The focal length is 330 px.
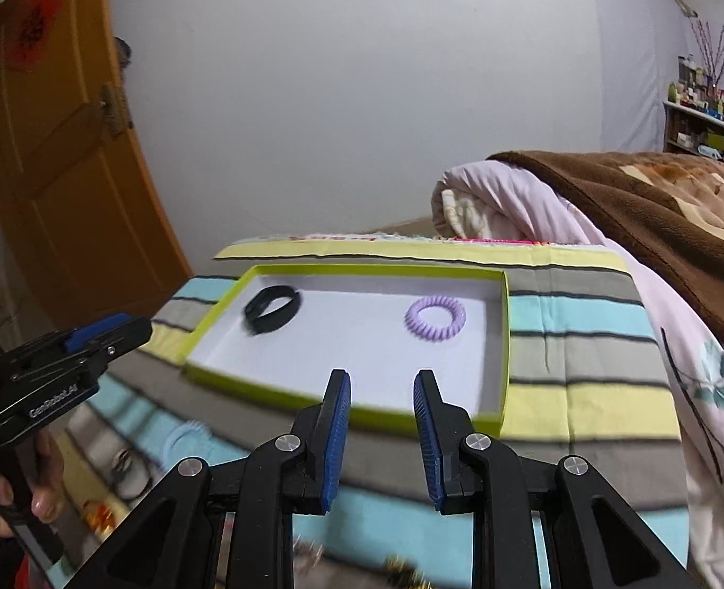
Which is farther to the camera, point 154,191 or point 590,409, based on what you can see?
point 154,191

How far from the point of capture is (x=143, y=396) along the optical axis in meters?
0.272

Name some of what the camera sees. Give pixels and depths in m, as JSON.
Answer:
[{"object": "rolled pink quilt", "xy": [498, 203], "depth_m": 0.526}]

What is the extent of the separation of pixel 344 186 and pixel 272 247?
86.8cm

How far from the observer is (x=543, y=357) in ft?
0.741

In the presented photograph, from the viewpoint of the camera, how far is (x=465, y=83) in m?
1.050

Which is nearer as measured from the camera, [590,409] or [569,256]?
[590,409]

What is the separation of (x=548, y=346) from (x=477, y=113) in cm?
123.3

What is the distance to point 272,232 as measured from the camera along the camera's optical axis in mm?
1333

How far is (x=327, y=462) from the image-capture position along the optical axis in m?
0.075

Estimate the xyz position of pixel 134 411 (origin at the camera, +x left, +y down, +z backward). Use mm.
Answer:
(235, 117, -258)

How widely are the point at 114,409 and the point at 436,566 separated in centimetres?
34.1

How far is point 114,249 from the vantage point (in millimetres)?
926

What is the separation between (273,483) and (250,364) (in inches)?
9.37

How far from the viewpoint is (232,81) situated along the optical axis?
94.7 cm

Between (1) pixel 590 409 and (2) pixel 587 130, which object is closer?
(1) pixel 590 409

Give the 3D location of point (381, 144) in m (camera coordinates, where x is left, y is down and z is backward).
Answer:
(-0.071, -0.584, -1.175)

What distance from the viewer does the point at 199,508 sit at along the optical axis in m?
0.055
